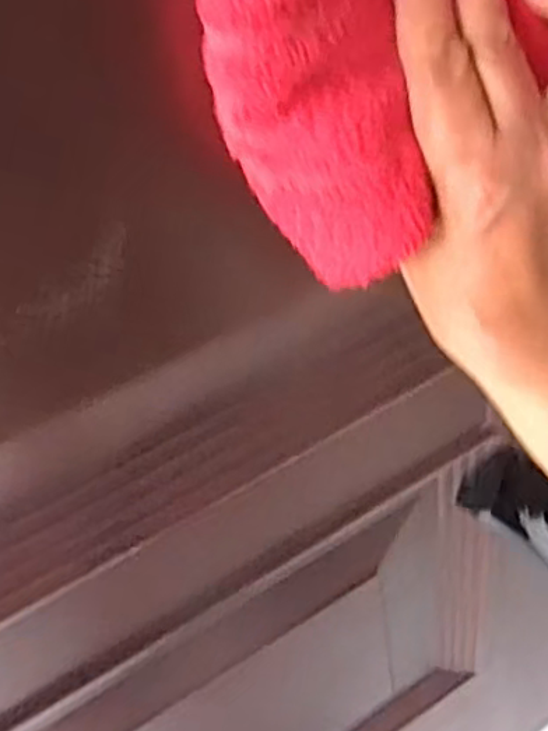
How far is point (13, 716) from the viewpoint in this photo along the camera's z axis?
1.575 feet

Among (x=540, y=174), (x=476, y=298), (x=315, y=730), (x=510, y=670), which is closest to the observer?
(x=540, y=174)

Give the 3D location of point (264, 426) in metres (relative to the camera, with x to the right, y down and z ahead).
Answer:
(-0.004, 0.030, 0.427)

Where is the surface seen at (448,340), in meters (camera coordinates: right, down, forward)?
(0.065, -0.009, 0.299)

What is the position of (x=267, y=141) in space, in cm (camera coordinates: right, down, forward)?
(-0.2, -7.0, 24.9)

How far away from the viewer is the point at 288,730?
814 mm

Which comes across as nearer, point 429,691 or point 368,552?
point 368,552

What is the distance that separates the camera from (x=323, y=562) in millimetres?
570

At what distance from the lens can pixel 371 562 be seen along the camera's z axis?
585 millimetres

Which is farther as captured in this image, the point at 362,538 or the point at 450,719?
the point at 450,719

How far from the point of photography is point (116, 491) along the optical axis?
401 millimetres

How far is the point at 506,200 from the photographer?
0.820 ft

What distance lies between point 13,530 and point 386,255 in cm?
22.7

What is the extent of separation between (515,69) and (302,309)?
0.182m

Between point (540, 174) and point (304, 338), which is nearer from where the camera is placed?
point (540, 174)

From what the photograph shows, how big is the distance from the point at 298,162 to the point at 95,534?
0.227 meters

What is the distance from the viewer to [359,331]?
0.420 metres

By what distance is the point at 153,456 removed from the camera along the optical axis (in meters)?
0.403

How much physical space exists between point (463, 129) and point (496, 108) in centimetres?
1.5

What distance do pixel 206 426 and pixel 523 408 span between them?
168 millimetres

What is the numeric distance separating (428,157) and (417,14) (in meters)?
0.046

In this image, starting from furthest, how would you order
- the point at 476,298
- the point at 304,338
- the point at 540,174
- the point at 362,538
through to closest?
the point at 362,538 > the point at 304,338 > the point at 476,298 > the point at 540,174

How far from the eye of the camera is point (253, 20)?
220 mm
